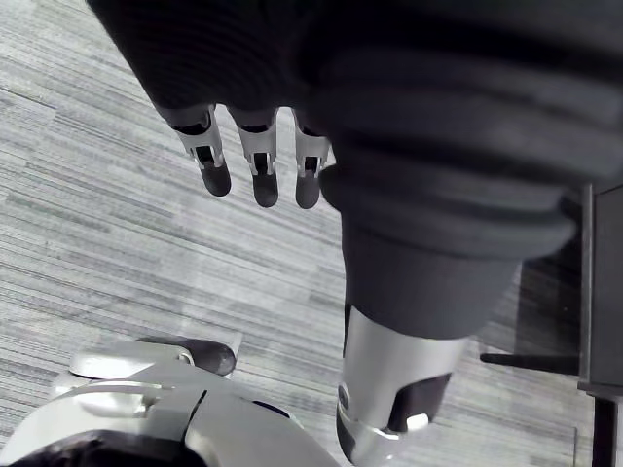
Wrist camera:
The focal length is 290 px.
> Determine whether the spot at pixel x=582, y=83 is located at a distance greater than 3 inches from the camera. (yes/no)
no
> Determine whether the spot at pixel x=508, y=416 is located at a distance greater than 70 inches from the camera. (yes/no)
no
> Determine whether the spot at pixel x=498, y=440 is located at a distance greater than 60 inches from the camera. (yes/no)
no
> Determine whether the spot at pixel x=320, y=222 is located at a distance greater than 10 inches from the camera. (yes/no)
yes
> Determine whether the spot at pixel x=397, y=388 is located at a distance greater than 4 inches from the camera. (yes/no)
no
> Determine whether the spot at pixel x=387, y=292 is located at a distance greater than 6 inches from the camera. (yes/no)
no
